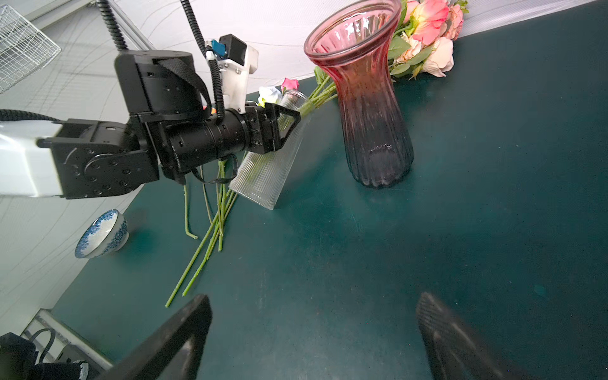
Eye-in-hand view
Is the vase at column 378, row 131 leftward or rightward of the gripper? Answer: Right.
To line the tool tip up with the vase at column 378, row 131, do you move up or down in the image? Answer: Up.
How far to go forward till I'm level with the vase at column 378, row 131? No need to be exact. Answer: Around 22 cm.
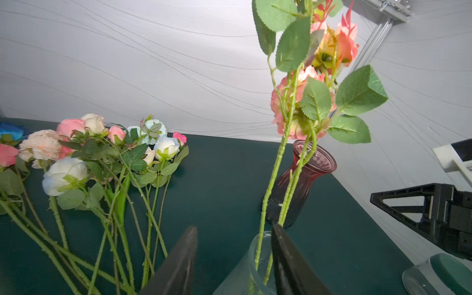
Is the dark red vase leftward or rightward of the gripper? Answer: Right.
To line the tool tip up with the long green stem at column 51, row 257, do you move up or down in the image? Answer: Down.
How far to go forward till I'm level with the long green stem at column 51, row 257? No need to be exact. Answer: Around 10 cm.
